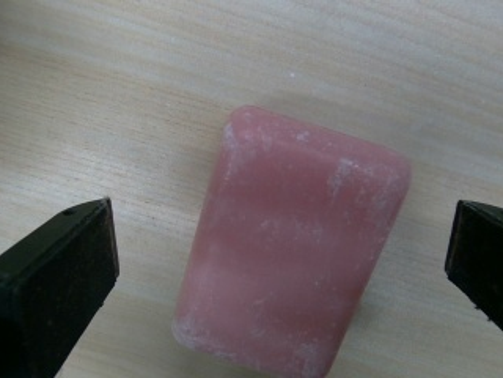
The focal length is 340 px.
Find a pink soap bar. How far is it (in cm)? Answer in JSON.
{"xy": [310, 185], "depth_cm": 9.0}
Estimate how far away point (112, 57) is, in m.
0.11
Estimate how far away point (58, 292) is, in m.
0.07
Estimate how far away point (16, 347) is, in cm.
5.7
